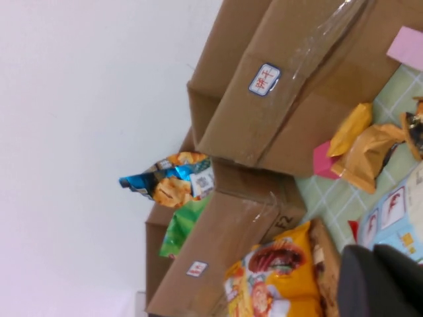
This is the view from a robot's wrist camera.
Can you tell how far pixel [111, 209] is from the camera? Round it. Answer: That's 85 centimeters.
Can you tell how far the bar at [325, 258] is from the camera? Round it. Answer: That's 51 centimeters.
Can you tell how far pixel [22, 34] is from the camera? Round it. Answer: That's 61 centimeters.
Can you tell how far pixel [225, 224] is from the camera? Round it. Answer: That's 58 centimeters.
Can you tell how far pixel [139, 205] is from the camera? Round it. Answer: That's 86 centimeters.
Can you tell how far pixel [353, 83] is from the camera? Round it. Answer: That's 50 centimeters.
